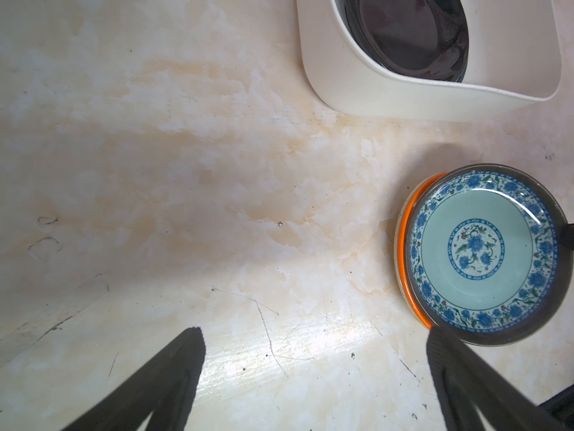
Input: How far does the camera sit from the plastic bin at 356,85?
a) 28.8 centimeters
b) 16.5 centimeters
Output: b) 16.5 centimeters
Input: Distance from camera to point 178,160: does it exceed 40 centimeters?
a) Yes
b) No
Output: b) No
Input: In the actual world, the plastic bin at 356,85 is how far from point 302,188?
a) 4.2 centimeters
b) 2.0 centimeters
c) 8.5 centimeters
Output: c) 8.5 centimeters
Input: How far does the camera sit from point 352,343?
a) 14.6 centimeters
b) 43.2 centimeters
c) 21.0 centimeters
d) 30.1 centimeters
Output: c) 21.0 centimeters
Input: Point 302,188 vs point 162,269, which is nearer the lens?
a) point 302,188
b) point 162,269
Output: b) point 162,269
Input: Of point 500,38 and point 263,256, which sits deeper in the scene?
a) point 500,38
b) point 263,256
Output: a) point 500,38
